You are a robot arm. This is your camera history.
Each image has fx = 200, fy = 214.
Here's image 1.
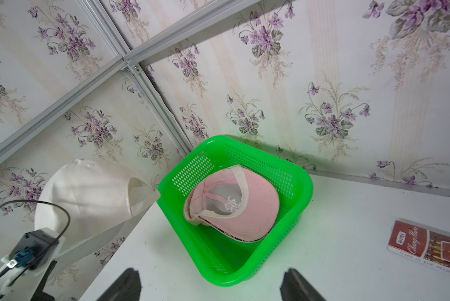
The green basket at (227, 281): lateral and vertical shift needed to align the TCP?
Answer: right by 32 mm / down by 207 mm
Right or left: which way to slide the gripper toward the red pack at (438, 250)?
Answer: right
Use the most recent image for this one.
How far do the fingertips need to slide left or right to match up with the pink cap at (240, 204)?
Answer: right by 84 mm
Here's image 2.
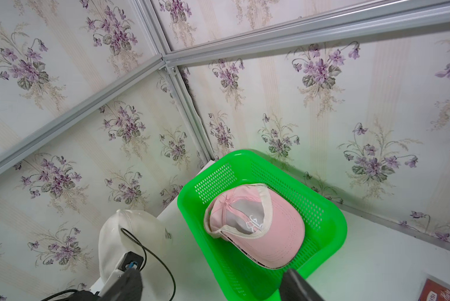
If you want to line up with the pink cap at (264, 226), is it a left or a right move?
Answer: right
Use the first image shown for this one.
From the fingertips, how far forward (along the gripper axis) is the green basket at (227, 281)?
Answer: 144 mm
